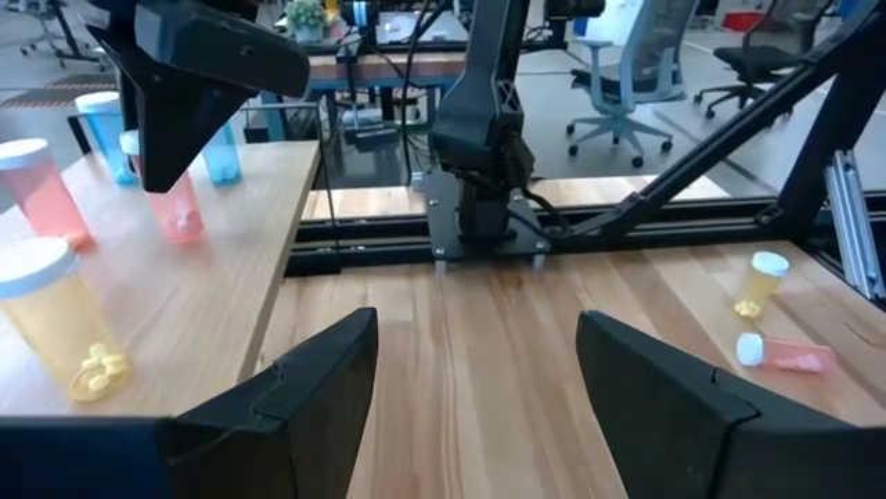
the round white cap located at column 38, row 261 less than 30 cm from the end effector fingertips yep
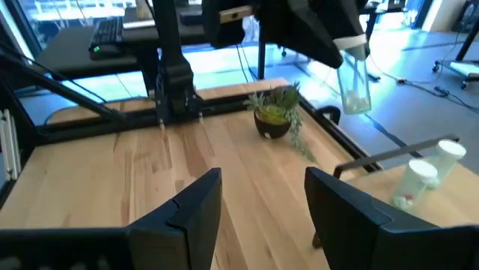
the white cap located at column 423, row 169 less than 10 cm from the end effector fingertips nope
